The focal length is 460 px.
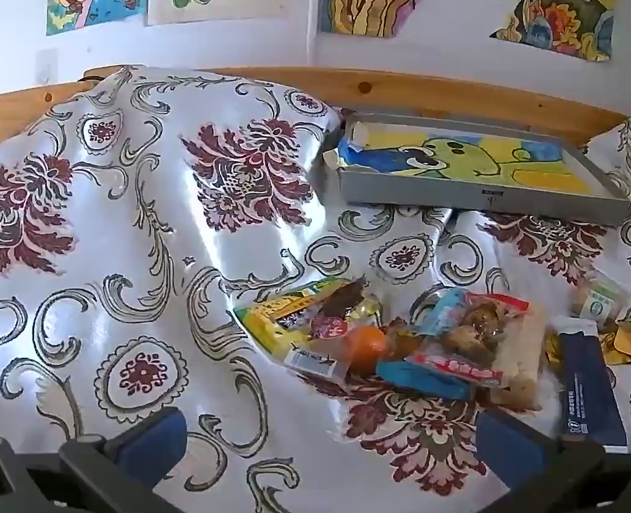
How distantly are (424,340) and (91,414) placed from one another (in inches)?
9.05

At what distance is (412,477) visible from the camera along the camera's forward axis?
0.217 m

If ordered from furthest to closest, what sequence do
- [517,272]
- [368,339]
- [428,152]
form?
[428,152] > [517,272] > [368,339]

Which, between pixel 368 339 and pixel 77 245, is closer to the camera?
pixel 368 339

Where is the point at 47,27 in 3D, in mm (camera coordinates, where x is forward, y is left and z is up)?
(726, 547, 483)

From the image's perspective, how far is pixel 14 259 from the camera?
0.974 feet

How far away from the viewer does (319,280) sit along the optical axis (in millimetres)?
411

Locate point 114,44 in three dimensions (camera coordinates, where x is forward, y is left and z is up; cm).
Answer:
(73.5, 38.1, 41.1)

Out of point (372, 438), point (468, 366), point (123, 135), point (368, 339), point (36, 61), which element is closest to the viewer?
point (372, 438)

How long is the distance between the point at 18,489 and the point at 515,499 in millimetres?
89

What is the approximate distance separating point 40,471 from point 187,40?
0.802m

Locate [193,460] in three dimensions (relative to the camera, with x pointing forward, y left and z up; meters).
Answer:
(0.215, 0.065, -0.105)

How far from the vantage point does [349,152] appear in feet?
1.847

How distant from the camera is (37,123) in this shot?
43.0cm

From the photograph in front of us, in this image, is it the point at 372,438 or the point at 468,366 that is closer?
the point at 372,438

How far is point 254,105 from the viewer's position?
0.547m

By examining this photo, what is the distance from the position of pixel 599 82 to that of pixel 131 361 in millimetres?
842

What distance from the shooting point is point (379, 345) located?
12.80 inches

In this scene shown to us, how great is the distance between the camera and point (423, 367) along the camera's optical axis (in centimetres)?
28.5

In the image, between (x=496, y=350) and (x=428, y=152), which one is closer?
(x=496, y=350)

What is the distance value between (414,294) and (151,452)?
0.306 meters

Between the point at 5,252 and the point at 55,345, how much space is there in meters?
0.099

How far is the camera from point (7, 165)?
366 millimetres
